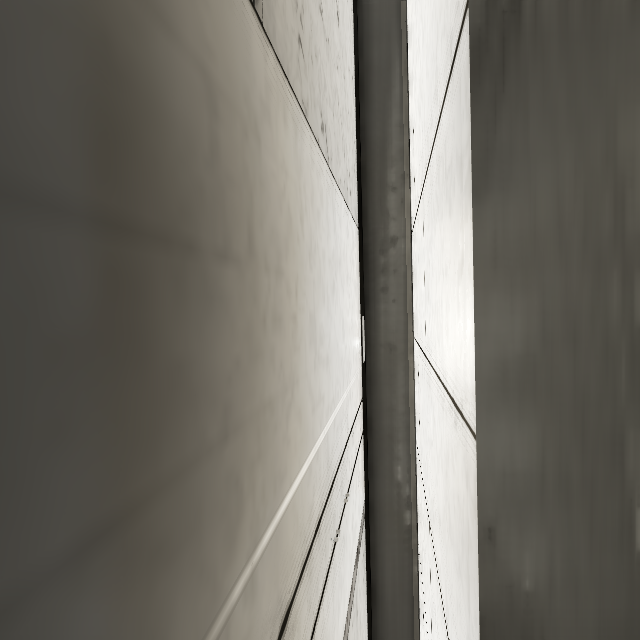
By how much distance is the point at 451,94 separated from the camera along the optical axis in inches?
13.76

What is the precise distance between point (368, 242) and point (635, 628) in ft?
3.613

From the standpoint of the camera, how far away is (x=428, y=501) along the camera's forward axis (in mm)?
724

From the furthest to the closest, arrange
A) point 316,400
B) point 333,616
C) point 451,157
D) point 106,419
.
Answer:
point 333,616 > point 316,400 > point 451,157 > point 106,419

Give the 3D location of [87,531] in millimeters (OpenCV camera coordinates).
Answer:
(-56, 51, 114)

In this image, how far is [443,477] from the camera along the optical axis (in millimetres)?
476

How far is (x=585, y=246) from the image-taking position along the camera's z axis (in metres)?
0.112

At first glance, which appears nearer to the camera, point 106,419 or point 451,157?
point 106,419

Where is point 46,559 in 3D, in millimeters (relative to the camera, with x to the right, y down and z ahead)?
(-59, 51, 101)

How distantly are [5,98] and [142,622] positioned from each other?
5.51 inches

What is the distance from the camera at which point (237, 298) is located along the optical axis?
0.227 meters

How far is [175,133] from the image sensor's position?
166mm

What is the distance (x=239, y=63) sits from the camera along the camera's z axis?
23.8cm

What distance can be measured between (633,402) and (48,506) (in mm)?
122

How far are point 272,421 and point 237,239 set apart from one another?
0.382 feet

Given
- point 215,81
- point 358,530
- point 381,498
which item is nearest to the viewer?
point 215,81

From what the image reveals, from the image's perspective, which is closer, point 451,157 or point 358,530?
point 451,157

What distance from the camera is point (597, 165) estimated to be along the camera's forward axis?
10.5 cm

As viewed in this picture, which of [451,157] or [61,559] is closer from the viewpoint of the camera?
[61,559]

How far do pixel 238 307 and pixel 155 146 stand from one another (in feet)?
0.304

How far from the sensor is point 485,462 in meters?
0.246

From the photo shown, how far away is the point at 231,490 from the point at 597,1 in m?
0.210

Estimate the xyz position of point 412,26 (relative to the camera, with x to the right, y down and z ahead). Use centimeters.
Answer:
(17.5, -55.6, 89.2)
